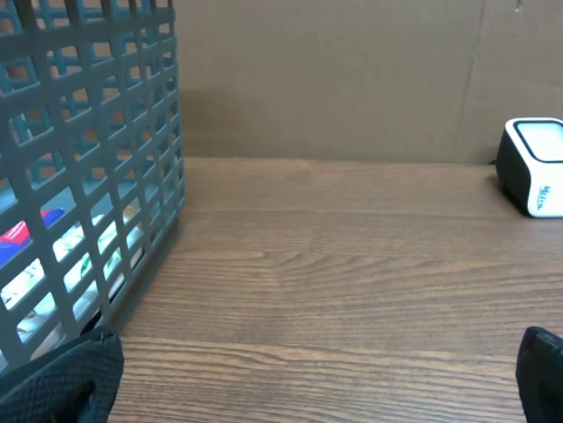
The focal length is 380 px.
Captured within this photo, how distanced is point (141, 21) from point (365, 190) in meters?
0.346

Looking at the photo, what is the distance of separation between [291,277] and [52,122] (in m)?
0.242

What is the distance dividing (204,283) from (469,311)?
0.245 m

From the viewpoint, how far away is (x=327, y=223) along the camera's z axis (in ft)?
1.493

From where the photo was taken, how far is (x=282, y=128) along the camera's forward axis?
61.7 cm

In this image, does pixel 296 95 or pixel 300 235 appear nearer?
pixel 300 235

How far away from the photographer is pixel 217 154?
2.164 feet

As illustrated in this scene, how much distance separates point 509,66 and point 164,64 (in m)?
0.464

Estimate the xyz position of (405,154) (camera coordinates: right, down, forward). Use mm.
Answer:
(201, -92, 603)

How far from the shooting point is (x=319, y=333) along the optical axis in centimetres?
31.1

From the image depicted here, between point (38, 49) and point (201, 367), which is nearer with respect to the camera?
point (38, 49)

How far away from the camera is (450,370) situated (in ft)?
0.891

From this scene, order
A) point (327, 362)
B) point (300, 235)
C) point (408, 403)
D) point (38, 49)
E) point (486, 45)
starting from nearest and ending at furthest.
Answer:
point (38, 49) < point (408, 403) < point (327, 362) < point (300, 235) < point (486, 45)

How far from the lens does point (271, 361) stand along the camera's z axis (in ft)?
0.954

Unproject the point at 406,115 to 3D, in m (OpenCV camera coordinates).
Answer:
(0.192, -0.147, 0.571)

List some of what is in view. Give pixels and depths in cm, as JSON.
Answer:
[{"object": "scanner", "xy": [549, 167], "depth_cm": 41.7}]

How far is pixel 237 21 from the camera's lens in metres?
0.546

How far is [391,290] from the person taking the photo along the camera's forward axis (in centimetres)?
34.8
